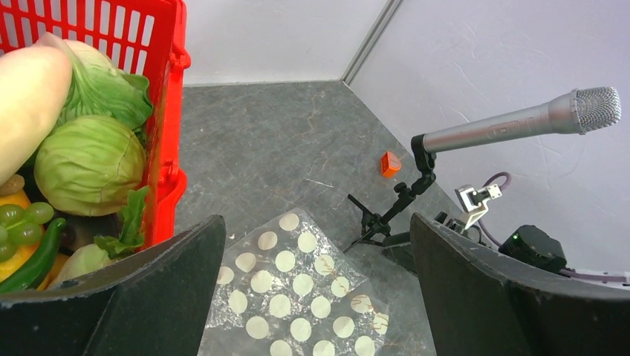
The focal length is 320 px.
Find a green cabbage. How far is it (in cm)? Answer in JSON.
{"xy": [89, 163], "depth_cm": 27.0}
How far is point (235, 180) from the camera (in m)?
0.572
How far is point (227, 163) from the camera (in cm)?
58.9
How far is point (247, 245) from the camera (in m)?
0.458
